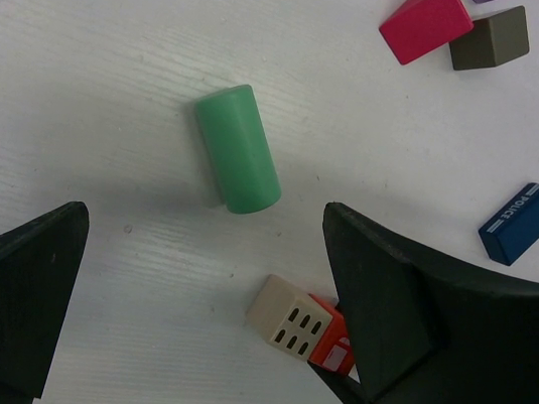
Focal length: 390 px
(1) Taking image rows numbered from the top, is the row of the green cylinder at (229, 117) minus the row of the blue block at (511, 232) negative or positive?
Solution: negative
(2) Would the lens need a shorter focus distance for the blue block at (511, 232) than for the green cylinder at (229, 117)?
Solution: no
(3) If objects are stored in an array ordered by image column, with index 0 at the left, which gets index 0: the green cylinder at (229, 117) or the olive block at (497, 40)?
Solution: the green cylinder
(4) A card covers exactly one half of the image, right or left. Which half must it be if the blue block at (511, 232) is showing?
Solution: left
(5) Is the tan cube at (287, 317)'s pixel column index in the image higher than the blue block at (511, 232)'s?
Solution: no
